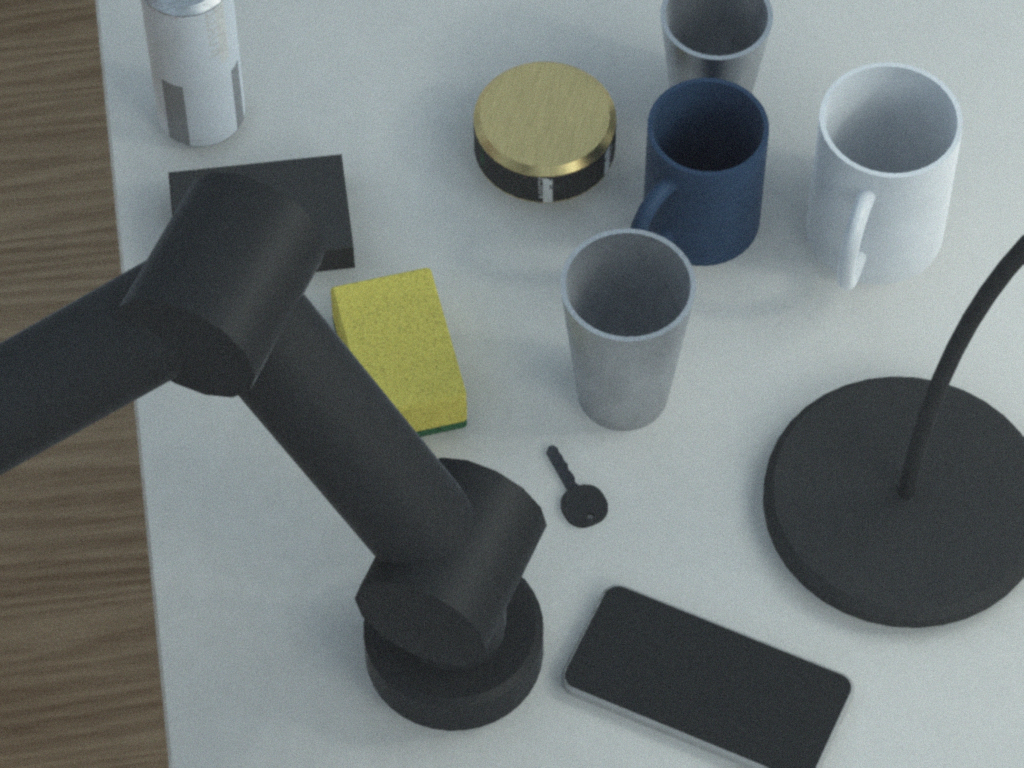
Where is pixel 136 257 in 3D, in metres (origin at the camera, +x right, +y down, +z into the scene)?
(-0.221, -0.075, 2.070)

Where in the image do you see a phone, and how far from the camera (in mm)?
[706, 683], 1910 mm

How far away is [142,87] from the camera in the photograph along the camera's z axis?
213.7 centimetres

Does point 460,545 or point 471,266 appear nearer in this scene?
point 460,545

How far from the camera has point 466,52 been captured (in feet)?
7.056

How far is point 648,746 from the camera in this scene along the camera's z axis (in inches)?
74.74

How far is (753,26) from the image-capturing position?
2.086 m

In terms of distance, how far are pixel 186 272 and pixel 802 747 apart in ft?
1.498

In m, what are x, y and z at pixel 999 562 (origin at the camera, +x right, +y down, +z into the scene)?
(0.269, 0.099, 1.938)

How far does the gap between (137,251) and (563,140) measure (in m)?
0.260

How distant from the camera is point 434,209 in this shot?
6.850 ft

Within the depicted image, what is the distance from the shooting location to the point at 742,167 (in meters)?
1.992

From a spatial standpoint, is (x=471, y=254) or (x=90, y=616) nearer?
(x=471, y=254)

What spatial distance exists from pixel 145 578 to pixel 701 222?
3.363 feet

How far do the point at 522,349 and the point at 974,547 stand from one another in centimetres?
28.8

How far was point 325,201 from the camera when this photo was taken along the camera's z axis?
6.769 ft

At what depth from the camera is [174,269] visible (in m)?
1.668
